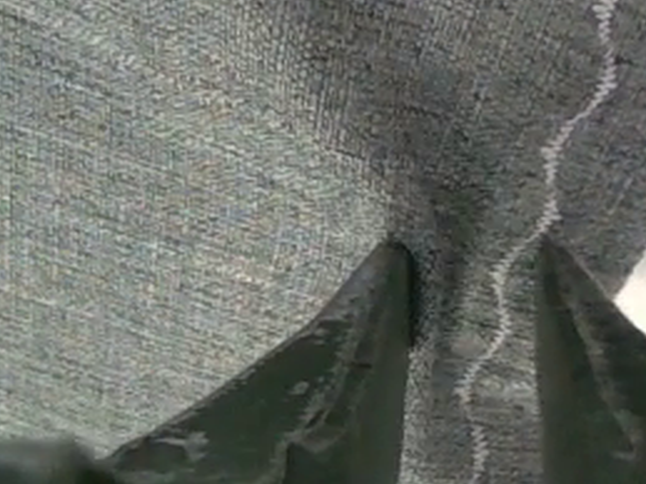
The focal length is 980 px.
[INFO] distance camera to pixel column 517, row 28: 12.7 centimetres
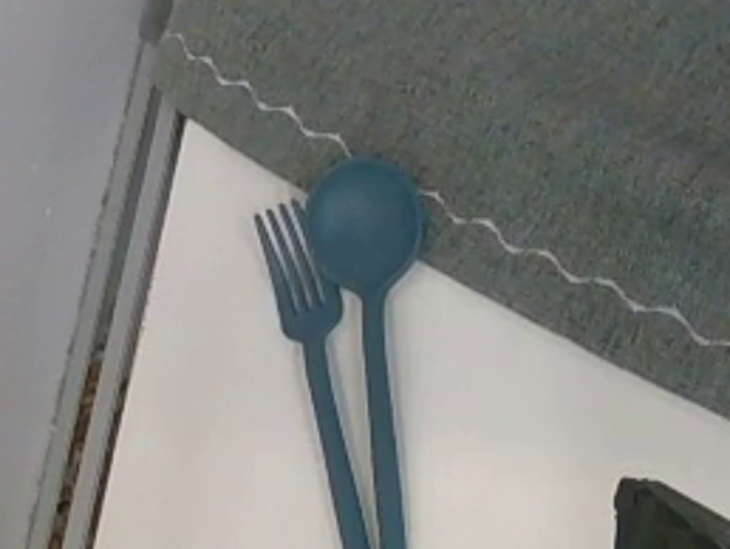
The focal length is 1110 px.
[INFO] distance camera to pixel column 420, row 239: 37.0 centimetres
